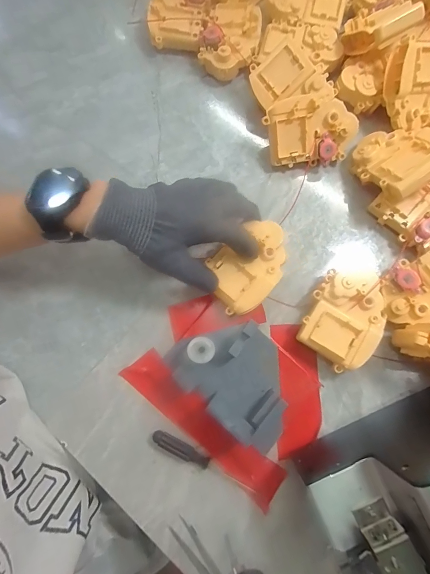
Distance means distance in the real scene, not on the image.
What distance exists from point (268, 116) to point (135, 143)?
0.545 feet

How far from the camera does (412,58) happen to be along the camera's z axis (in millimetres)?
330

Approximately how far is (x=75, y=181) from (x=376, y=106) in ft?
1.12

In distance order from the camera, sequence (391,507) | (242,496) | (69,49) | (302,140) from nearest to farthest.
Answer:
1. (391,507)
2. (242,496)
3. (302,140)
4. (69,49)

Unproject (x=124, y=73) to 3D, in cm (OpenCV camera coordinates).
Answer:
(-12.0, -28.3, 42.3)

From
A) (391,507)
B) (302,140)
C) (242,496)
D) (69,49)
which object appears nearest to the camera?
(391,507)

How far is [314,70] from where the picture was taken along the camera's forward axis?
0.36 metres

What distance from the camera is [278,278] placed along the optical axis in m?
0.34

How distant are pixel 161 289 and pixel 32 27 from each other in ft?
1.35

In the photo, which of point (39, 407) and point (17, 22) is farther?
point (17, 22)

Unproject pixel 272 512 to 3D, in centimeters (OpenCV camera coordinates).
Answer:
(5.6, 21.7, 32.3)

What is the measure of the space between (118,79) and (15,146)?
0.16 metres

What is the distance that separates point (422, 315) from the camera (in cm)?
31.9

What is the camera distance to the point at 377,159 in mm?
347

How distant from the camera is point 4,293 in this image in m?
0.37

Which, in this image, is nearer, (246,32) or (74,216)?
(74,216)

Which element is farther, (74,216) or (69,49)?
(69,49)

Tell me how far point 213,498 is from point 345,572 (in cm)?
12.6

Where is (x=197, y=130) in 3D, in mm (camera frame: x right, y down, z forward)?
(-21, -198, 404)

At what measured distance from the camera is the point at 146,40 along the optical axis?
428mm

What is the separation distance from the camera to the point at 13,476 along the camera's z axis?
0.27 m

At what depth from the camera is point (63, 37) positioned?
0.43 m

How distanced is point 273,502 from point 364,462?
0.386 feet
